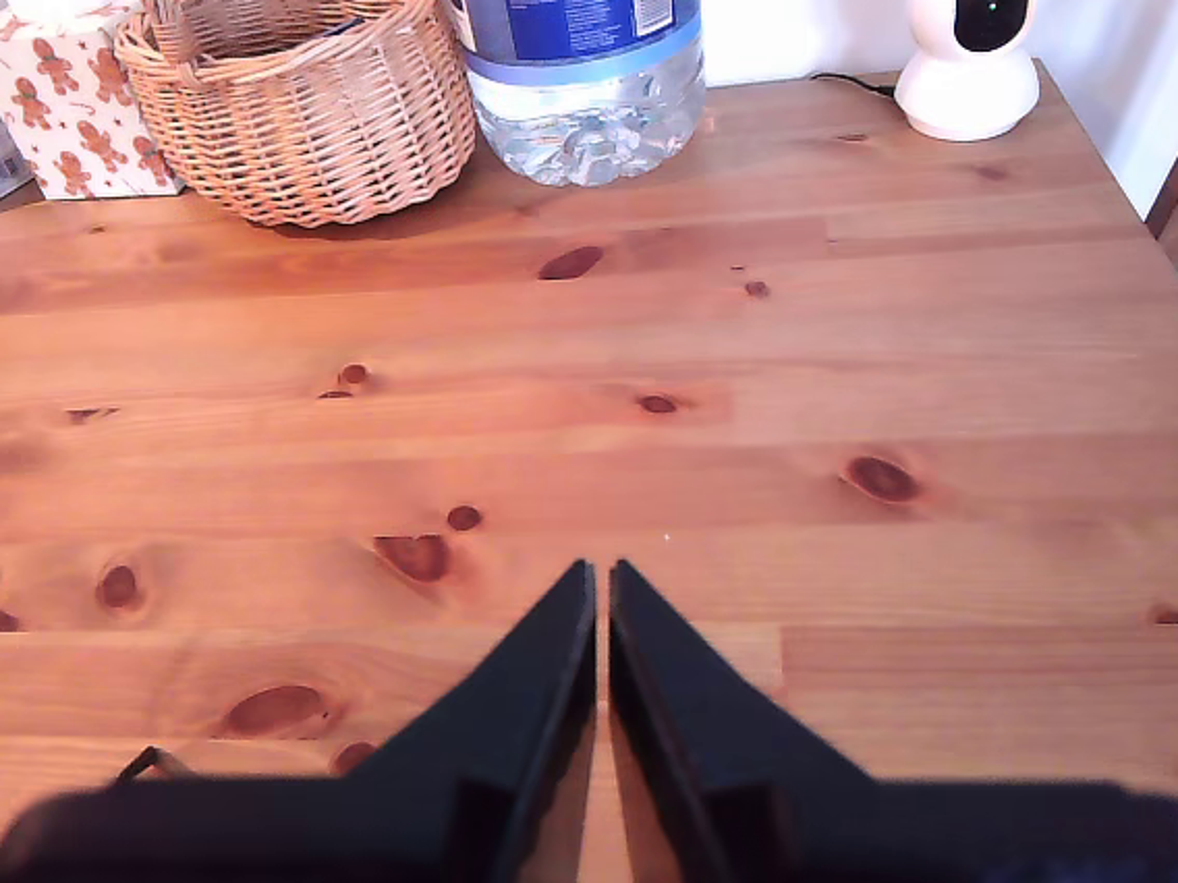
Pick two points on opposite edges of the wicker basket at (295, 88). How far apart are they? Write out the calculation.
Physical size ≈ 20.4 cm
Edges: (121, 62), (457, 48)
Size in pixels = √((457 − 121)² + (62 − 48)²) = 336 px
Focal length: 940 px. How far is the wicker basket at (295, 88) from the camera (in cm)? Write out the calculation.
Distance from the camera = focal length × physical size ÷ size in pixels = 940 × 20.4 ÷ 336 = 57.1 cm
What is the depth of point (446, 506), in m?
0.42
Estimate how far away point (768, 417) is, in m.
0.43
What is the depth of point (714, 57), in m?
0.70
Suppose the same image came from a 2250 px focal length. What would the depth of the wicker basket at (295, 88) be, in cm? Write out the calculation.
Distance from the camera = focal length × physical size ÷ size in pixels = 2250 × 20.4 ÷ 336 = 136.6 cm
